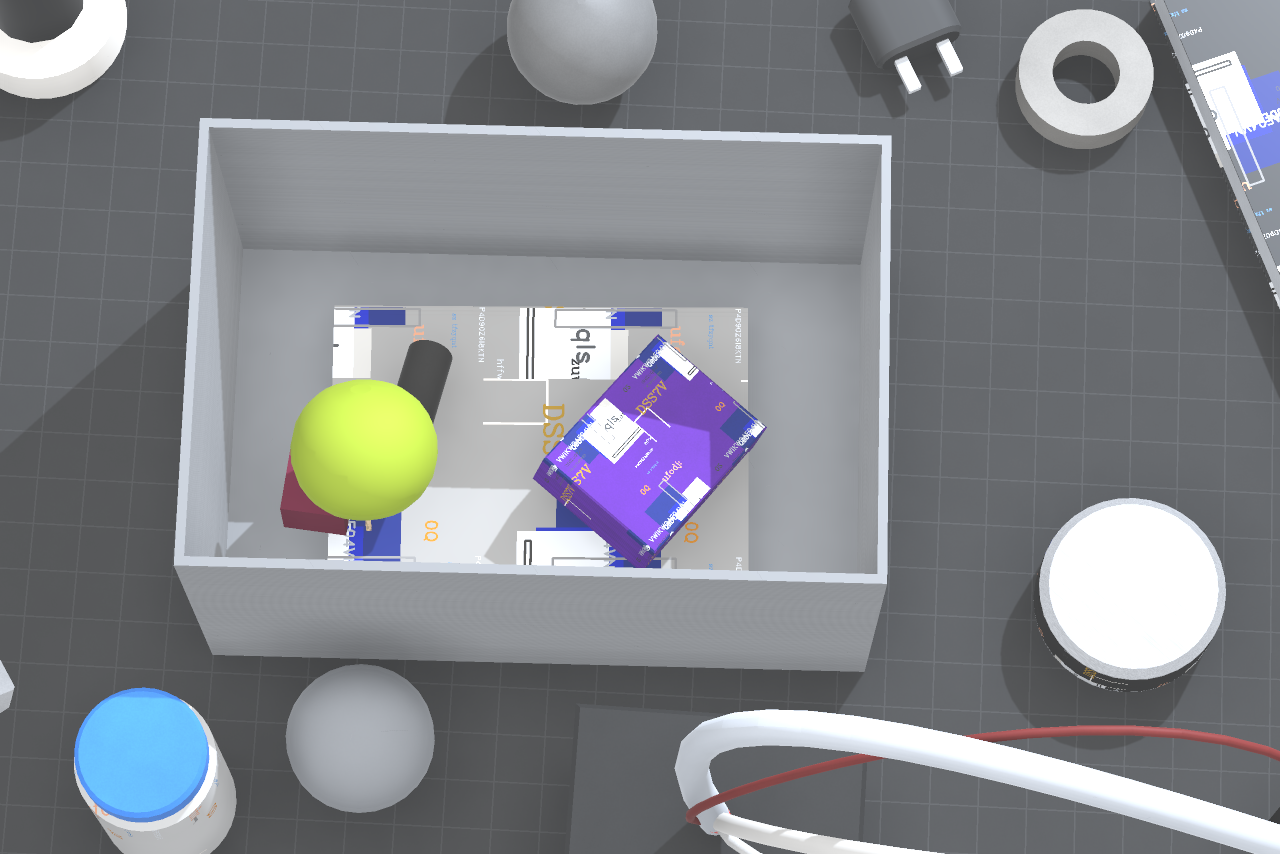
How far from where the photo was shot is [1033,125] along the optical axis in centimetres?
196.4

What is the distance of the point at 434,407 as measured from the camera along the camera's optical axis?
6.169 ft

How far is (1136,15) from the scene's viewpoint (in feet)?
6.507

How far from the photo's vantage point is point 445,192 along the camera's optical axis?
6.103ft

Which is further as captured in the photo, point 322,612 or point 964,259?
point 964,259

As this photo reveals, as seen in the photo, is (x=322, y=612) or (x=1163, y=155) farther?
(x=1163, y=155)

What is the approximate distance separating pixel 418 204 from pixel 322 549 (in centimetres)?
16.7

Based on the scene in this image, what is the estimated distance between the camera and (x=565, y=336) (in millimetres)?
1916

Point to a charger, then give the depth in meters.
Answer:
(907, 34), 1.955 meters

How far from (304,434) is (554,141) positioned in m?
0.169

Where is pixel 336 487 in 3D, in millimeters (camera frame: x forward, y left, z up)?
(1798, 132, -26)

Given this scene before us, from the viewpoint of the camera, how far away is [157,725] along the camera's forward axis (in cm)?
176.3

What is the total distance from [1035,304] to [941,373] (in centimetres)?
5.6

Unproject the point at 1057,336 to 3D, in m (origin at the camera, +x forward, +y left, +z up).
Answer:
(1.939, -0.197, 0.043)

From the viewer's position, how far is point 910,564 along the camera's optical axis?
1.908 m

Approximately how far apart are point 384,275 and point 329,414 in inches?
6.22

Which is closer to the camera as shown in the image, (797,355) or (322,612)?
(322,612)

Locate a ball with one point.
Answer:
[582,46]

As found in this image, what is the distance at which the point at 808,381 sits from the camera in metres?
1.929
